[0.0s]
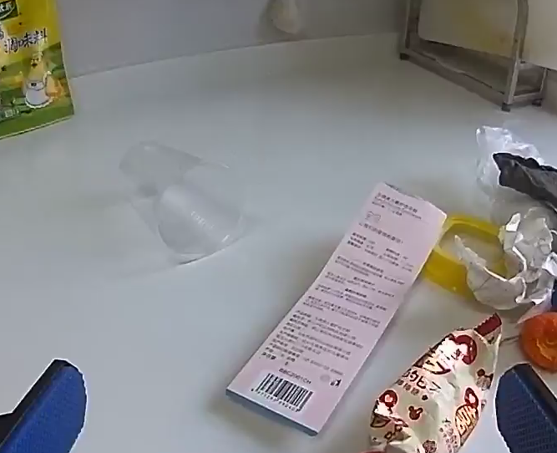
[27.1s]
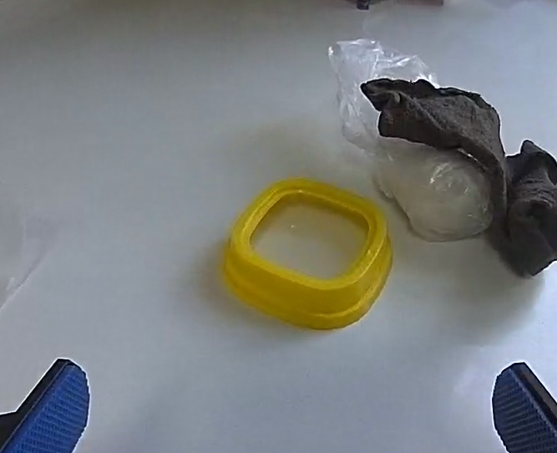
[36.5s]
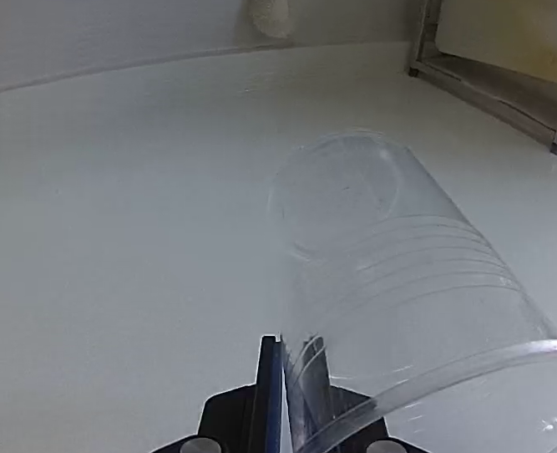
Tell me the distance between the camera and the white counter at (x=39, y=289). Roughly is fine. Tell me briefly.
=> The white counter at (x=39, y=289) sits 25 centimetres from the camera.
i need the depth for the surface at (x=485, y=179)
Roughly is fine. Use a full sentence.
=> From where the picture was taken, the surface at (x=485, y=179) is about 39 centimetres away.
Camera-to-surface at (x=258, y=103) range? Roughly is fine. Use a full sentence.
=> The surface at (x=258, y=103) lies at roughly 47 centimetres from the camera.
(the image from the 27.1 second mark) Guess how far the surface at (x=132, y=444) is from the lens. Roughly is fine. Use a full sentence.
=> The camera is separated from the surface at (x=132, y=444) by 17 centimetres.
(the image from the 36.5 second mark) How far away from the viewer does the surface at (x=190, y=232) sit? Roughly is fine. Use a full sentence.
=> The z-distance from the camera to the surface at (x=190, y=232) is 30 centimetres.
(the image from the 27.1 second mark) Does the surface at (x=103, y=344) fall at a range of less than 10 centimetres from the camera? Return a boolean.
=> False
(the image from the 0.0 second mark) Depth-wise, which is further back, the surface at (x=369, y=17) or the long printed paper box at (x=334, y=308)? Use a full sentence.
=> Checking the surface at (x=369, y=17) against the long printed paper box at (x=334, y=308), the farther from the camera turns out to be the surface at (x=369, y=17).
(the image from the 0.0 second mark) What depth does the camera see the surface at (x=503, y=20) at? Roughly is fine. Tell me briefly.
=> The surface at (x=503, y=20) is at a depth of 55 centimetres.
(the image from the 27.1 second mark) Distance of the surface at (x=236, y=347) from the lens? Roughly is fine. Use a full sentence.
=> Looking through the camera, the surface at (x=236, y=347) is about 20 centimetres away.
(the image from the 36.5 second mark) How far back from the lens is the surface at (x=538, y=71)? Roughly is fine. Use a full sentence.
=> The distance between the lens and the surface at (x=538, y=71) is 44 centimetres.
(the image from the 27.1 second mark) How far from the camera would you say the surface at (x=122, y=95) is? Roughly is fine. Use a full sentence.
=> Relative to the camera, the surface at (x=122, y=95) sits at a depth of 34 centimetres.
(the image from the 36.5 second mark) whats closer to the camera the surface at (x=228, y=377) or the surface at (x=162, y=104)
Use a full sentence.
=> Comparing the surface at (x=228, y=377) and the surface at (x=162, y=104), the smaller distance from the camera belongs to the surface at (x=228, y=377).
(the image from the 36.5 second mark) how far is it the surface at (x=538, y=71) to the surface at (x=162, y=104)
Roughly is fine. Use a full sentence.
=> Between the surface at (x=538, y=71) and the surface at (x=162, y=104), the distance is 37 centimetres.
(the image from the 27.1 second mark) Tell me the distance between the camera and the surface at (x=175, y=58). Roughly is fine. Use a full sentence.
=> Judging by eye, the surface at (x=175, y=58) is 38 centimetres from the camera.
